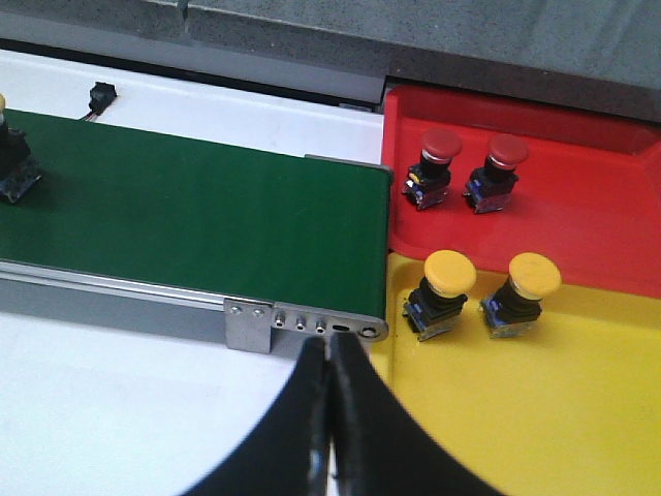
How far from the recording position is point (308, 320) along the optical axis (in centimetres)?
34.5

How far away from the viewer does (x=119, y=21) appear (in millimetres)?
550

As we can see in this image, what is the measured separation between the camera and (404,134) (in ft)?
1.892

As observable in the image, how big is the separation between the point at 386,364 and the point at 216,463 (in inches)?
5.25

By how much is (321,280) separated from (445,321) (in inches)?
4.30

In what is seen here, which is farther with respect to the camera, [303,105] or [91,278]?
[303,105]

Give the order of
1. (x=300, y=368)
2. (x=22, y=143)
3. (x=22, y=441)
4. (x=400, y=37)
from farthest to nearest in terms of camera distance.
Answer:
(x=400, y=37) → (x=22, y=143) → (x=22, y=441) → (x=300, y=368)

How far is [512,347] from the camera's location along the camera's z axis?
41.4 centimetres

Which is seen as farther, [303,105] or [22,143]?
[303,105]

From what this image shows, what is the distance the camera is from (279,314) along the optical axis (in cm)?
34.5

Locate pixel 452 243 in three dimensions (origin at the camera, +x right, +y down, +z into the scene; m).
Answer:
(0.118, 0.007, 0.476)

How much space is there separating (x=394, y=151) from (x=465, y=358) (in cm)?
21.4

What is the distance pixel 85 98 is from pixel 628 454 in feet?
1.981

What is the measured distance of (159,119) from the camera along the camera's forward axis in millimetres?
555

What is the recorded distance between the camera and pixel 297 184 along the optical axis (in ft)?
1.359

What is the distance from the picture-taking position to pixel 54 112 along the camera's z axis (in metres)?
0.545

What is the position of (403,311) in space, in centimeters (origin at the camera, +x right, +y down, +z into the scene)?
(6.3, 6.3, 42.3)

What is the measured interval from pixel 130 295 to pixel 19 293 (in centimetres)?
12.1

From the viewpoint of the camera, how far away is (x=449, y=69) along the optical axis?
21.18 inches

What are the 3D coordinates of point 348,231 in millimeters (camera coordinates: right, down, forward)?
(16, -3, 389)

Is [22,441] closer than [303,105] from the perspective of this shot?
Yes

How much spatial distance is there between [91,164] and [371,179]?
224mm

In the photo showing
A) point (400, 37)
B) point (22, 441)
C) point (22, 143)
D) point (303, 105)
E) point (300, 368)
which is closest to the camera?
point (300, 368)
